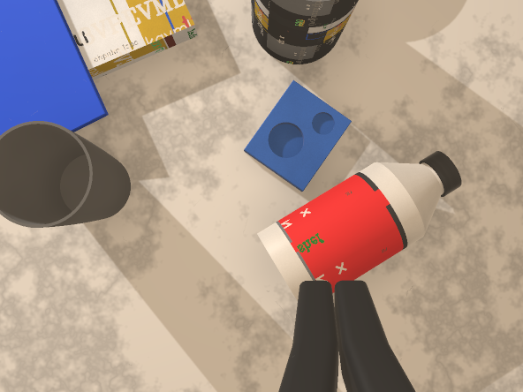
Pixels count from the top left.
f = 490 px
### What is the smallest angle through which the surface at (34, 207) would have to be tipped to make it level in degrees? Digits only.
88

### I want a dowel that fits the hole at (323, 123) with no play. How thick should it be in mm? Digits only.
17

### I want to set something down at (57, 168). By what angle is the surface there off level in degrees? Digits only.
87

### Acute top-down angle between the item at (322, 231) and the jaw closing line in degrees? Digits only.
30

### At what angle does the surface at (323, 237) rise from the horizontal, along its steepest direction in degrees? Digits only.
14

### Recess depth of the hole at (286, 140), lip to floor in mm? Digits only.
7

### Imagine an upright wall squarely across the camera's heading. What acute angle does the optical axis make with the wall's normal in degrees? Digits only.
87

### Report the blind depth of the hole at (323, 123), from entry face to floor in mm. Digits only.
4

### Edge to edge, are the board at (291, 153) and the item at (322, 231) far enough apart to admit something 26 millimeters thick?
No.

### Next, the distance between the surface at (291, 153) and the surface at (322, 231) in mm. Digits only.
82

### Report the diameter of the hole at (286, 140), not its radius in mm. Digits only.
27

